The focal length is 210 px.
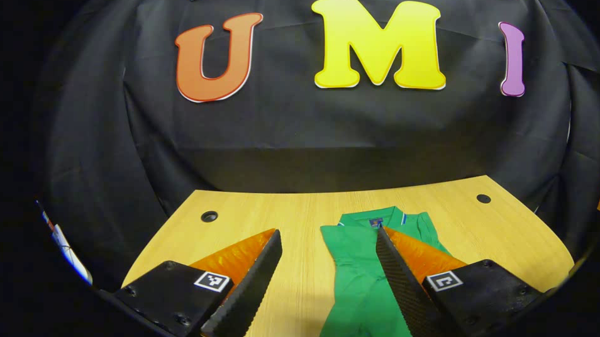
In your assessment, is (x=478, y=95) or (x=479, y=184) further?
(x=479, y=184)

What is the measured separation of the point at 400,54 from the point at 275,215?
1.896 ft

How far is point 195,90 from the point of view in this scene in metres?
0.498

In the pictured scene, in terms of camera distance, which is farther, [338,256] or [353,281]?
[338,256]

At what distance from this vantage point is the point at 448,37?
30.8cm

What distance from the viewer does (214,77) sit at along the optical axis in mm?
477

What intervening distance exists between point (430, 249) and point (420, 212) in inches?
17.06

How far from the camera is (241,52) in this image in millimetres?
433

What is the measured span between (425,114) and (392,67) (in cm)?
16.9

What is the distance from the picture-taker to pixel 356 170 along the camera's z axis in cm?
54.6

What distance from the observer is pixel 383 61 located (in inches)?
15.26

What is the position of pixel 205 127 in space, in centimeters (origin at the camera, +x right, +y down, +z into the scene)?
(-28.3, -12.9, 54.1)

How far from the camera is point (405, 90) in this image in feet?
1.374

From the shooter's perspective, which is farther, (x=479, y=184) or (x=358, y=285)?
(x=479, y=184)

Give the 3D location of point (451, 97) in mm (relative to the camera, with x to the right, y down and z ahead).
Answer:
(412, -217, 403)

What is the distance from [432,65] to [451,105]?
0.145 meters

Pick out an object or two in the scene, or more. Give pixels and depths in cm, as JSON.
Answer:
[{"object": "green polo shirt", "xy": [361, 285], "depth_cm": 30.5}, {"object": "wooden table", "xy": [297, 215], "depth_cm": 52.7}]

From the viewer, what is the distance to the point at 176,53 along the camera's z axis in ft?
1.484
